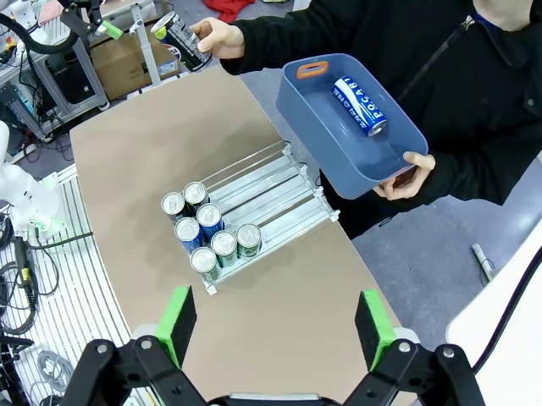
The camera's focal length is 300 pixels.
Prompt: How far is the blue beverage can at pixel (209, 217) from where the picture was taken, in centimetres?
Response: The distance between the lens and the blue beverage can at pixel (209, 217) is 61.6 centimetres.

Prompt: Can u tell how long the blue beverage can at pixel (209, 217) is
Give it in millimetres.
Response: The physical length of the blue beverage can at pixel (209, 217) comes to roughly 64 millimetres.

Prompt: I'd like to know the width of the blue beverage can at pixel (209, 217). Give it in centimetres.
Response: The real-world width of the blue beverage can at pixel (209, 217) is close to 4.5 centimetres.

